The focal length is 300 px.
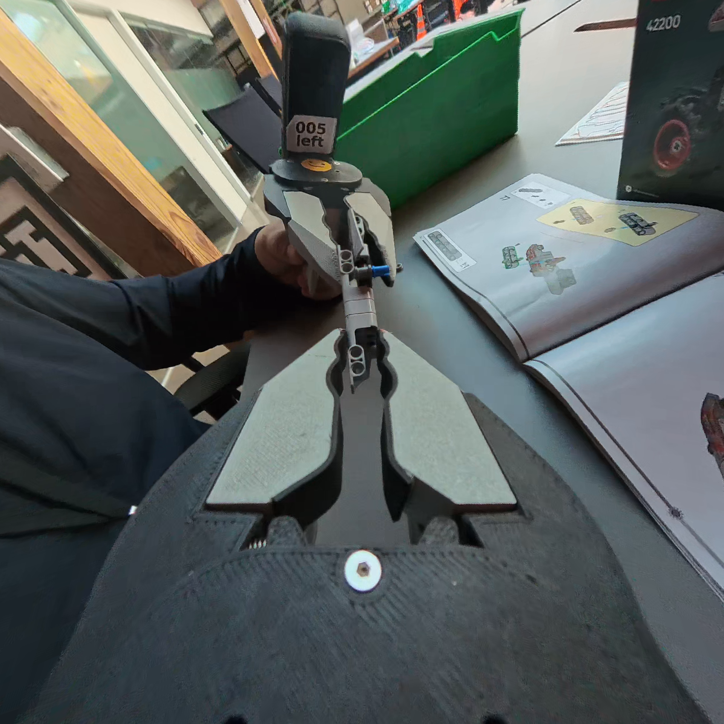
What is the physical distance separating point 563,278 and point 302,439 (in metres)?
0.185

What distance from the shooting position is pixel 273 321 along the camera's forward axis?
0.361m

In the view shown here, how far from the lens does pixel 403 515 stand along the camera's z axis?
15.8 cm

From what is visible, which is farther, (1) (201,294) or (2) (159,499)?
(1) (201,294)

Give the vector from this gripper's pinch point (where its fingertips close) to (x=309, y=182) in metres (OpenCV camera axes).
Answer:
(-0.040, -0.124, 0.081)

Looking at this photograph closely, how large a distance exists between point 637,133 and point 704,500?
0.208 m

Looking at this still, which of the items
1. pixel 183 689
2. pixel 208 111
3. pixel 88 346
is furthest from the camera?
pixel 208 111

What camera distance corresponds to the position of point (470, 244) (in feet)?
0.872

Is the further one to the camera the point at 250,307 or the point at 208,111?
the point at 208,111

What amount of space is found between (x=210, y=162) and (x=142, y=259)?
177.69 inches

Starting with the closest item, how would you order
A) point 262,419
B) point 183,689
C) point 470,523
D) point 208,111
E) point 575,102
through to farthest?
point 183,689
point 470,523
point 262,419
point 575,102
point 208,111

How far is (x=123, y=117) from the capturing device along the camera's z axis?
3.422m

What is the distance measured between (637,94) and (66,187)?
108.2cm

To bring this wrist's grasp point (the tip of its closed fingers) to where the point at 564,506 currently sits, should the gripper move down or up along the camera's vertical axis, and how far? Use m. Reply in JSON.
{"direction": "down", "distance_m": 0.044}

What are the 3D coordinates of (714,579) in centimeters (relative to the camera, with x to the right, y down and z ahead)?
(11.7, 7.2, 10.1)

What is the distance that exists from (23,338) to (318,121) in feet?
0.988

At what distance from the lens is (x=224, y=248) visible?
3.705 m

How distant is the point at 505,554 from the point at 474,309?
7.49 inches

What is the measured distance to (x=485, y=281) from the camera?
0.716ft

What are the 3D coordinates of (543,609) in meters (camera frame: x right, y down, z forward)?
(0.027, 0.037, 0.046)

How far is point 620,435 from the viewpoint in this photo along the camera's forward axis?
0.130 m

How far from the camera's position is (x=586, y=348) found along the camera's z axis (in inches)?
6.16

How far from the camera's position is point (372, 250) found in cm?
19.9

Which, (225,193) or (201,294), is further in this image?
(225,193)

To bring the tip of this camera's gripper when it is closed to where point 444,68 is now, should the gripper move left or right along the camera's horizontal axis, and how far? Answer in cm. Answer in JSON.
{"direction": "right", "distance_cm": 8.2}

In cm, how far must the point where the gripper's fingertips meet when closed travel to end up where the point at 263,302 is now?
23.4

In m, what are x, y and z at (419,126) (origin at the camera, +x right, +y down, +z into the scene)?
(0.063, -0.258, 0.333)
